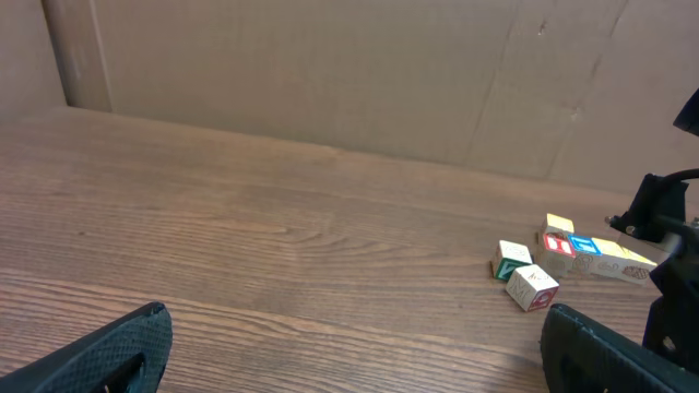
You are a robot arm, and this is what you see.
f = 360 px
Between the spot at pixel 115,16 and the spot at pixel 281,345, the object deeper in the scene is the spot at pixel 115,16.
Between the spot at pixel 632,335 and the spot at pixel 178,72, the object deeper in the scene is the spot at pixel 178,72.
Between the spot at pixel 682,319 and the spot at pixel 531,190, the object deeper in the scene is the spot at pixel 531,190.
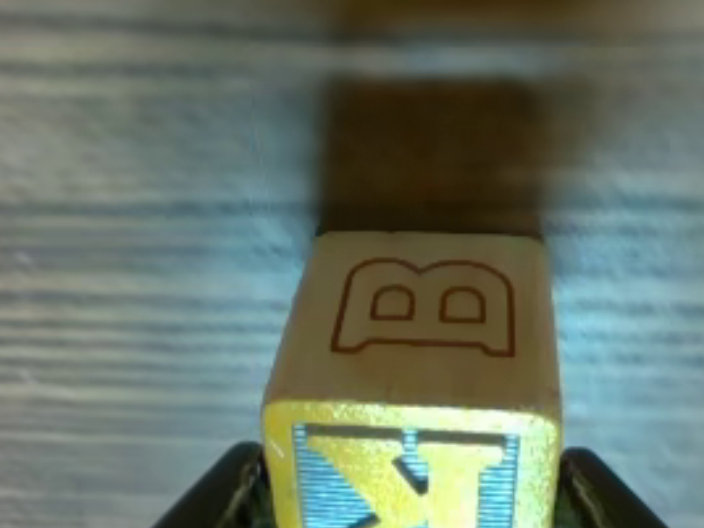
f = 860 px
Between the spot at pixel 88,327 and the spot at pixel 274,24, the object deeper in the scene is the spot at pixel 88,327.
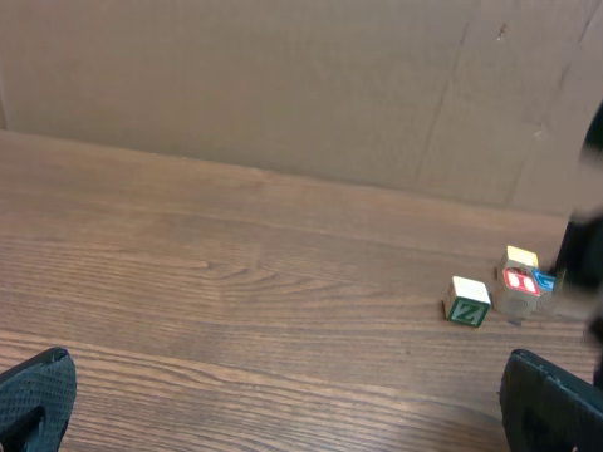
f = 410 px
Between the spot at pixel 302,396 and the spot at pixel 205,181, the object deeper in the scene is the spot at pixel 205,181.
